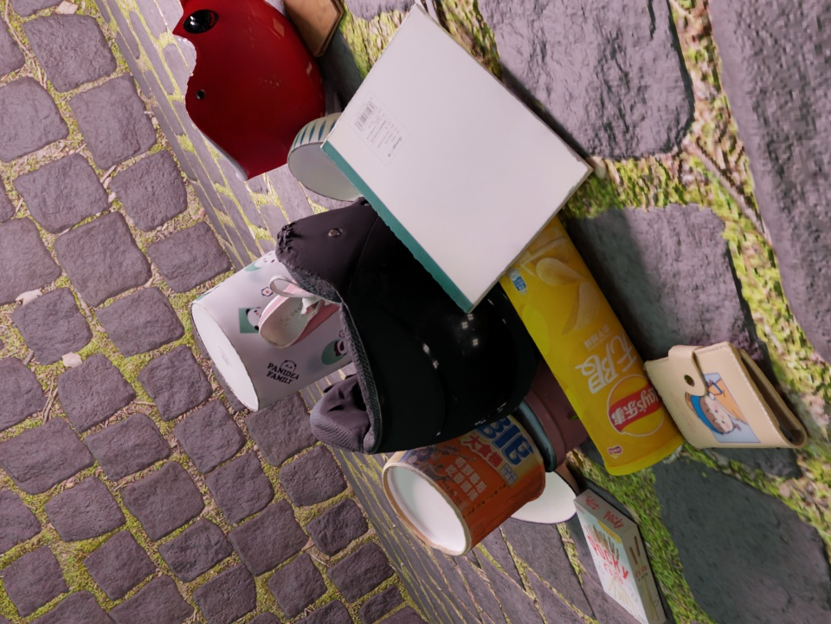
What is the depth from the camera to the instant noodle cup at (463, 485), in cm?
83.2
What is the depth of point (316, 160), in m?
0.881
